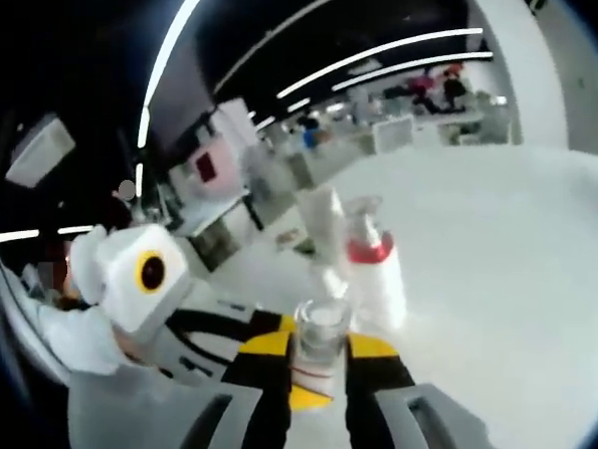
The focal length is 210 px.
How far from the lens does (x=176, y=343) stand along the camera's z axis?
11.6 cm

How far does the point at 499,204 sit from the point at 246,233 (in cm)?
199.6

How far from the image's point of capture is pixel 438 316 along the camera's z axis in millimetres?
205

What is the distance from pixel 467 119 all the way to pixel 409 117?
0.852 meters

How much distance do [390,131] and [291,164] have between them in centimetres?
225.8

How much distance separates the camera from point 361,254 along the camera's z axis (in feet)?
0.614

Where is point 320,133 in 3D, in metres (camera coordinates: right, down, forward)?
(0.291, -1.357, 2.954)

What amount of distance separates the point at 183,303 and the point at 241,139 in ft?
14.313

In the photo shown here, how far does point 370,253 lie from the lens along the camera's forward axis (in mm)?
181

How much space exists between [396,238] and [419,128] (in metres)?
2.081

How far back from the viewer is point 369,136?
95.73 inches

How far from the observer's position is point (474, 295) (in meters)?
0.197

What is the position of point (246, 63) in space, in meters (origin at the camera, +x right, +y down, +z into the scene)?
(-1.004, -2.891, 2.963)

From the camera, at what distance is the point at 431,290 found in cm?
24.6

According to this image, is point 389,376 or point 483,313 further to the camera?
point 483,313

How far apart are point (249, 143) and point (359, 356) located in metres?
4.455

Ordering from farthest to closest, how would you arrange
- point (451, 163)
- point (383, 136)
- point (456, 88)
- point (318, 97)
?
1. point (318, 97)
2. point (456, 88)
3. point (383, 136)
4. point (451, 163)

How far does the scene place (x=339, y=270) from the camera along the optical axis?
206 mm

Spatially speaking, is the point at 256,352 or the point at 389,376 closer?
the point at 389,376

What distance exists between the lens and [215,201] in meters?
0.880

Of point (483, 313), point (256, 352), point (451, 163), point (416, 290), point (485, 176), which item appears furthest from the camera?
point (451, 163)

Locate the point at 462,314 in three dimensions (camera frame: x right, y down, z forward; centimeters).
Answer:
(19.8, 10.9, 18.7)

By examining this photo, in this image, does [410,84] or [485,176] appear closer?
[485,176]
